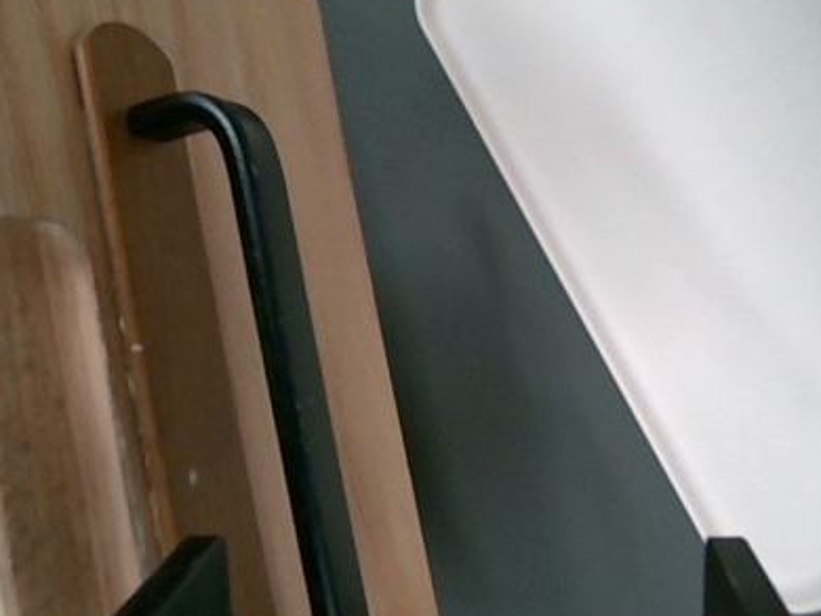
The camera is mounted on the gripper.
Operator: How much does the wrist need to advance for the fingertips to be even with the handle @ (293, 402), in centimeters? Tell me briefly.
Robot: Approx. 1.9 cm.
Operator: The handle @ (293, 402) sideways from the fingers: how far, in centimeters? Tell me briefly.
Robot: From here, 3.6 cm to the left.
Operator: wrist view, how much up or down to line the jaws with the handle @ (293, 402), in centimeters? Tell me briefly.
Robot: 2.4 cm up.
